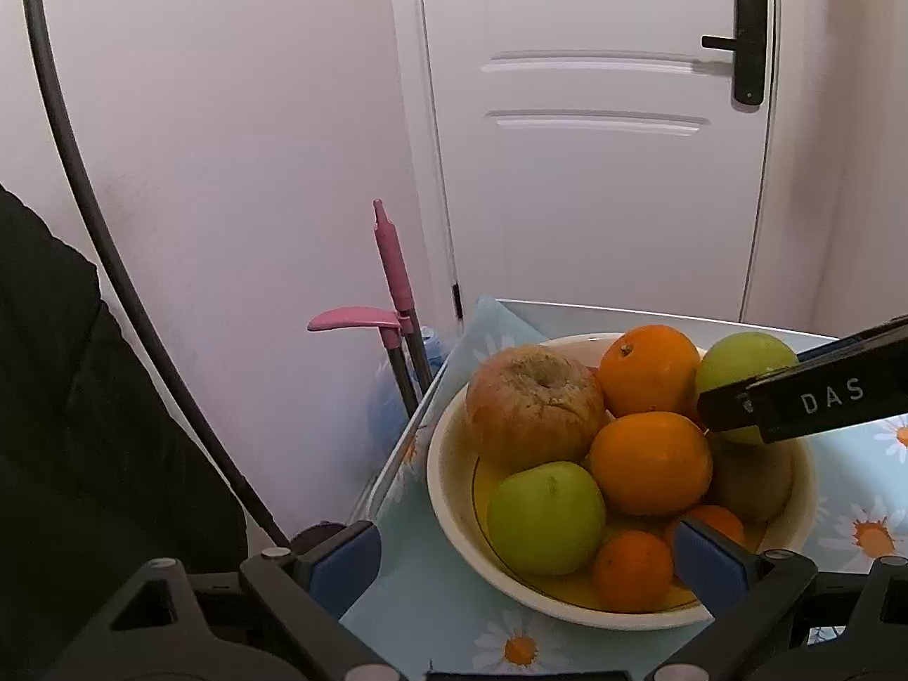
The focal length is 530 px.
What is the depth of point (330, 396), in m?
1.003
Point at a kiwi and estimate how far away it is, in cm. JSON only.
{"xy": [760, 484], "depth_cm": 23.6}
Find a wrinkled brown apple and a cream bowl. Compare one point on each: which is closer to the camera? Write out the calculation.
Wrinkled brown apple: at (531, 407), depth ≈ 24.4 cm
Cream bowl: at (457, 442), depth ≈ 28.4 cm
Comparison: 24.4 < 28.4
Closer: wrinkled brown apple
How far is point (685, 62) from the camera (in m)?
0.892
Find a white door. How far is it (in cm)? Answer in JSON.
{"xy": [591, 133], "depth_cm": 105.3}
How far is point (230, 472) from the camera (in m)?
0.462
